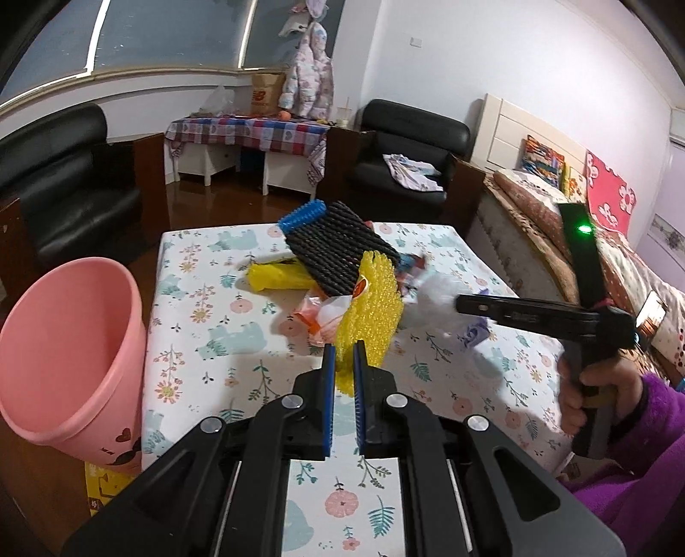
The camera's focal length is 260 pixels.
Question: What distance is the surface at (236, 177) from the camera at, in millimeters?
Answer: 1917 millimeters

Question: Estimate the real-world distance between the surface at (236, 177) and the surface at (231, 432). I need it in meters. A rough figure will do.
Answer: 2.23 meters

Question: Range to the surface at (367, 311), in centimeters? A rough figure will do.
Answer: 14 centimeters

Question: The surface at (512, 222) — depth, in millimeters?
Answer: 885 millimeters

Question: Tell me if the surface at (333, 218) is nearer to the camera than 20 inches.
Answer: yes

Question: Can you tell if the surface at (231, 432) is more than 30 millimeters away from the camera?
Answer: yes

